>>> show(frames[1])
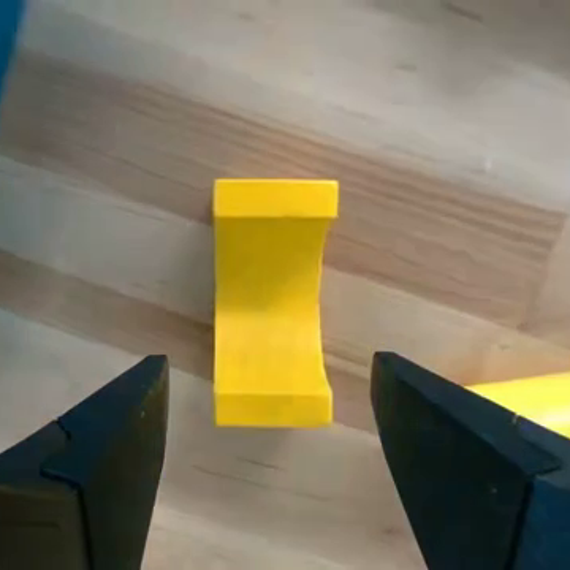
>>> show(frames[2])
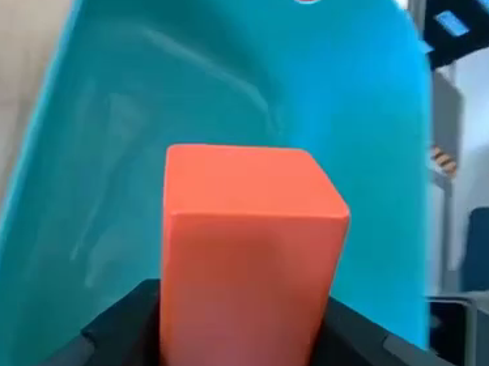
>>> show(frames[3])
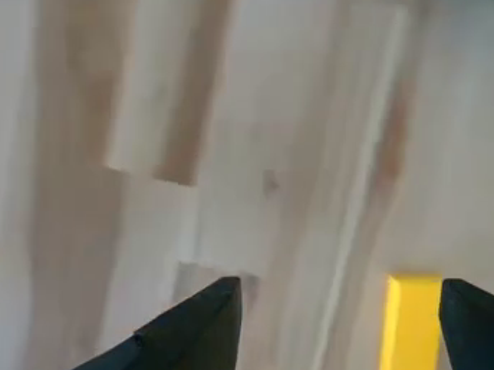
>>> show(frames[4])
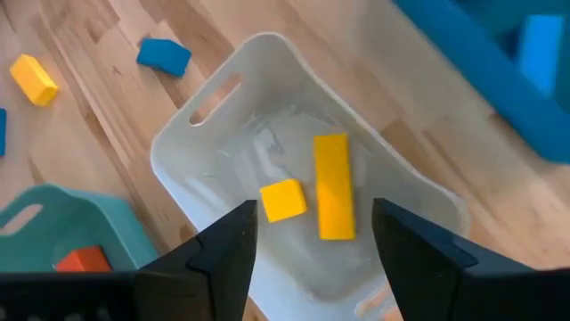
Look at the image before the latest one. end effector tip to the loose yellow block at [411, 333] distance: 158 millimetres
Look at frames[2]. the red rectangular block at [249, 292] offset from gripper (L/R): Right: 1 millimetre
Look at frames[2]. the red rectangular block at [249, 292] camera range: 75 millimetres
